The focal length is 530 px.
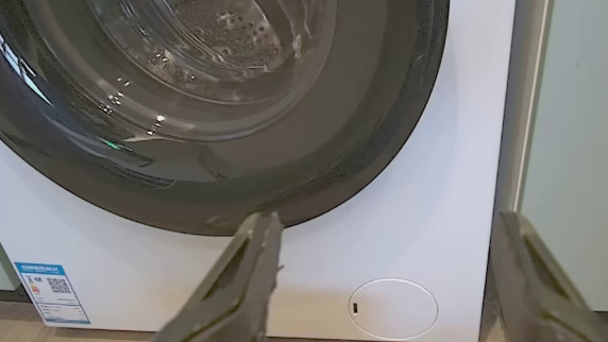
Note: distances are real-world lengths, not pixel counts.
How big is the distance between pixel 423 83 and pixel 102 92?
333 millimetres

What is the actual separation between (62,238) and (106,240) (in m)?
0.058

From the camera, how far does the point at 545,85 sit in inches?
18.81

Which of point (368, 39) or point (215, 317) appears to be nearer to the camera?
point (215, 317)

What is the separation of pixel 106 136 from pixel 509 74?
1.355ft

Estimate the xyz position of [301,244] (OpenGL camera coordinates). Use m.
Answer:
(-0.003, -0.085, -0.617)

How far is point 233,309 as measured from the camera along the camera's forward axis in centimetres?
8.9

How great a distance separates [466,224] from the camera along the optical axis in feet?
1.857

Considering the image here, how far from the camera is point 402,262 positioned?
1.997 feet

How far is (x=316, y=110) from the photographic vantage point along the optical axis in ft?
1.632

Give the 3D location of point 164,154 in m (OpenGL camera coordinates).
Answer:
(-0.143, 0.018, -0.567)

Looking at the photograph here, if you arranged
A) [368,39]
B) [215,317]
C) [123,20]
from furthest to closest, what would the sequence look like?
[123,20], [368,39], [215,317]

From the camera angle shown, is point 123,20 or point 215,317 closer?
point 215,317

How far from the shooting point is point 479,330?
660 mm

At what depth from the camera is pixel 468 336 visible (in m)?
0.665

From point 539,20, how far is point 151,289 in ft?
1.836

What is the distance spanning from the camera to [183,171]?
0.565m

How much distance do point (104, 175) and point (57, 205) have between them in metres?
0.113

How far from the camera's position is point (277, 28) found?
50.4cm

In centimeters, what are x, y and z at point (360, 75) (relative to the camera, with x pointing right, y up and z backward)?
(5.0, 8.4, -46.1)

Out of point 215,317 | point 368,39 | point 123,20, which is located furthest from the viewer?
point 123,20

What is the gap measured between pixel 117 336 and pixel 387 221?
1.486 feet
